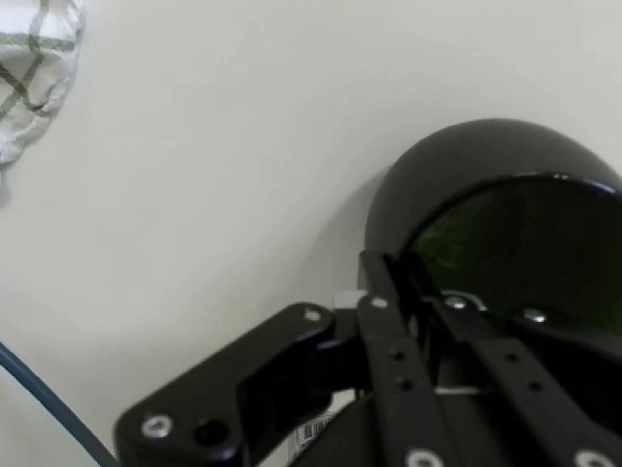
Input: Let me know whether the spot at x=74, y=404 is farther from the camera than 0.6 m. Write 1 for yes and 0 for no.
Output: 0
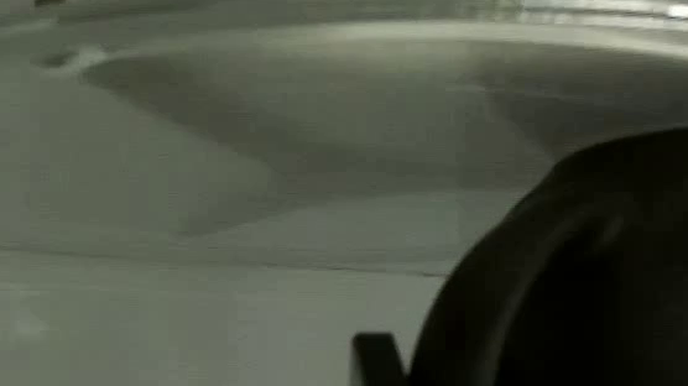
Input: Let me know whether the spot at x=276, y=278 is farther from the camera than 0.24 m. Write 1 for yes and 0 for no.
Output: 1
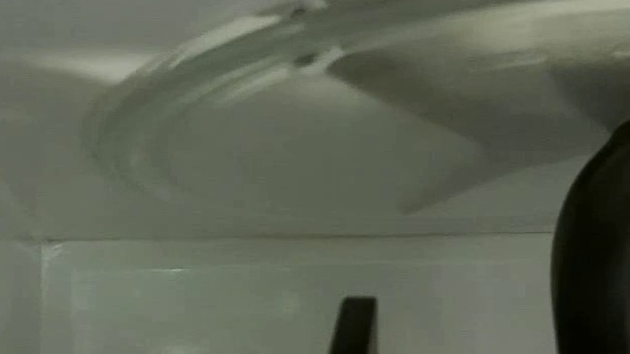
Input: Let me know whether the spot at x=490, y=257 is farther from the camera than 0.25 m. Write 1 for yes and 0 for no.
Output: 1
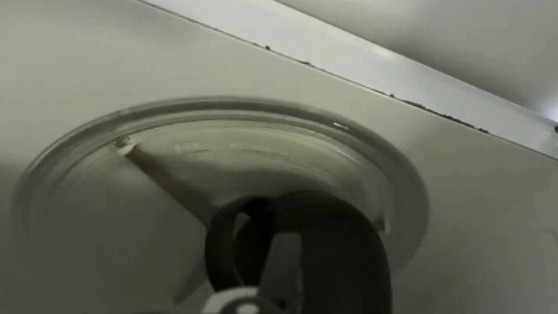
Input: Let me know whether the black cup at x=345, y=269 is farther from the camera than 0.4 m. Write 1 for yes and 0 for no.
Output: 0
